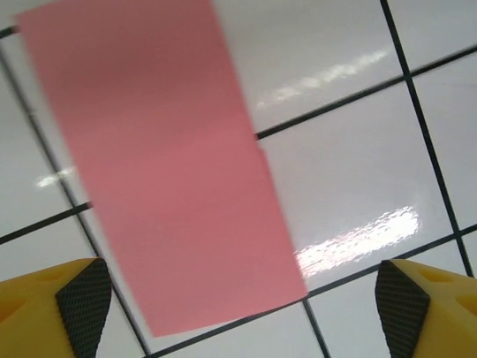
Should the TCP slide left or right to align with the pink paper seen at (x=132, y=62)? Left.
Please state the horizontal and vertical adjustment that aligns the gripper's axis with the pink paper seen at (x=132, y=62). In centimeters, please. Left 5.8 cm, up 3.1 cm.
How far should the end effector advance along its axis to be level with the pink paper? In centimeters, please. 11.8 cm.
